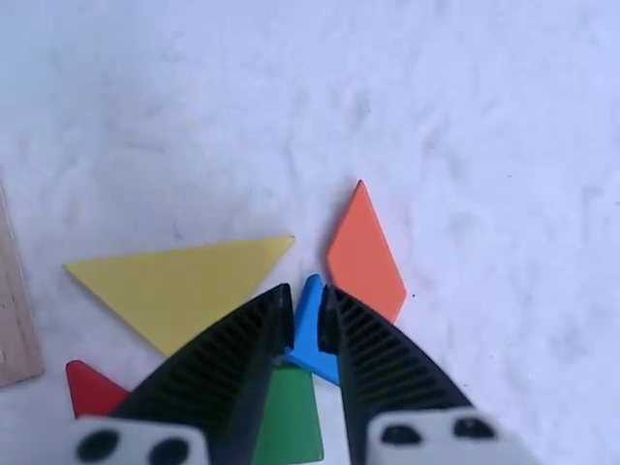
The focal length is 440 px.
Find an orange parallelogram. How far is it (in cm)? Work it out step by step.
Pixel: (367, 254)
Endpoints: (328, 270), (389, 246)
Size in the image = √((389 − 328)² + (270 − 246)²) = 66 px
Actual size ≈ 2.7 cm
Distance = focal length × actual size ÷ size in the image = 440 × 2.7 ÷ 66 = 18.0 cm
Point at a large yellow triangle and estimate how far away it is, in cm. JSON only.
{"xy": [185, 285], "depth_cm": 18.4}
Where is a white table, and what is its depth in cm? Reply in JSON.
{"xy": [465, 116], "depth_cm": 18.3}
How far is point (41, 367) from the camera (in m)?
0.19
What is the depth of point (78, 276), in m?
0.19
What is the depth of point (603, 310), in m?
0.17
